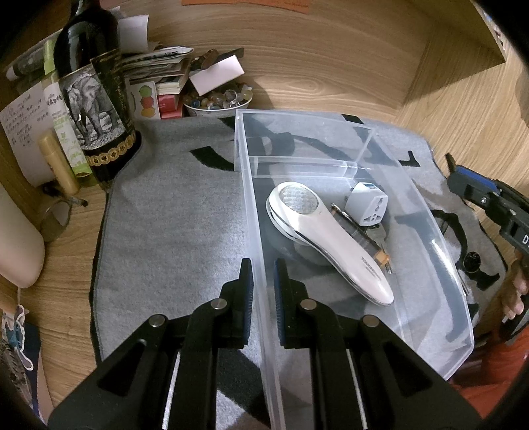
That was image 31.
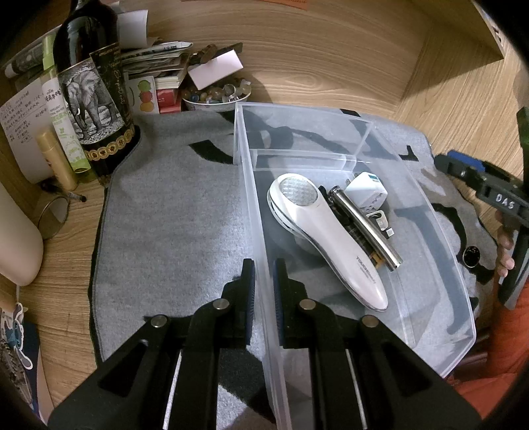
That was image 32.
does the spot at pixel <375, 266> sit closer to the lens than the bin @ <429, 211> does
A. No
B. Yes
A
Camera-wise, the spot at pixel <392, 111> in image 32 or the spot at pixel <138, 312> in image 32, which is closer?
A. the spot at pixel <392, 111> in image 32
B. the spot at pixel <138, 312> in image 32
B
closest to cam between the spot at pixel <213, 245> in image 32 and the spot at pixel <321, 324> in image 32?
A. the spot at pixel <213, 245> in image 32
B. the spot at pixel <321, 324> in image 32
B
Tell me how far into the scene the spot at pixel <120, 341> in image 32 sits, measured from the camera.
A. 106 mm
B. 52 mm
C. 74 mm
A
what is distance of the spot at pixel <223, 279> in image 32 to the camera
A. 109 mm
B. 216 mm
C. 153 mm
C
